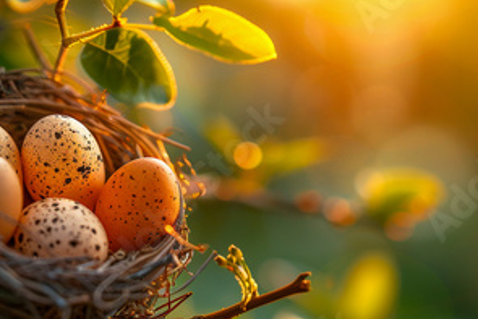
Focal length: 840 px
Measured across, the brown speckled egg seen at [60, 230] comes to 1.7 cm.
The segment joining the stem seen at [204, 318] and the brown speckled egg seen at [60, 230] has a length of 4.8 cm.
